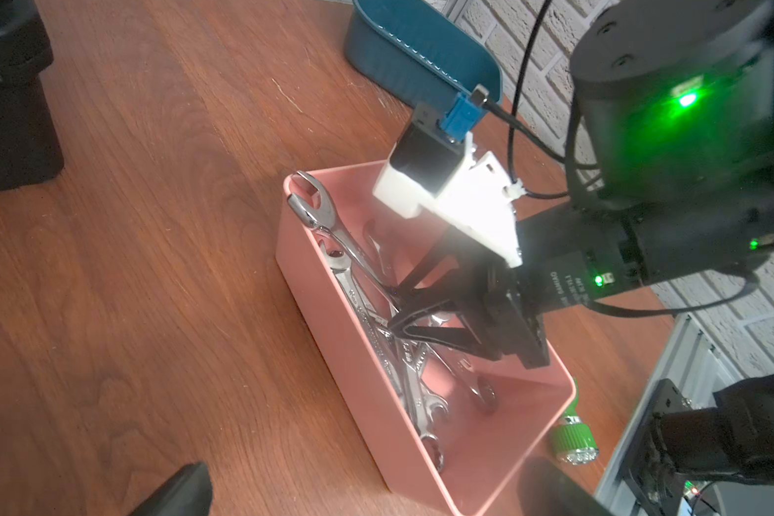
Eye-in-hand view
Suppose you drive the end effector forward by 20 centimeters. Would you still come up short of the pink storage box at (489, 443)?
no

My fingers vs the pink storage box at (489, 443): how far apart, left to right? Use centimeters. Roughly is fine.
right by 9 centimeters

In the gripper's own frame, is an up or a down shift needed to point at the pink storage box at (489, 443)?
down

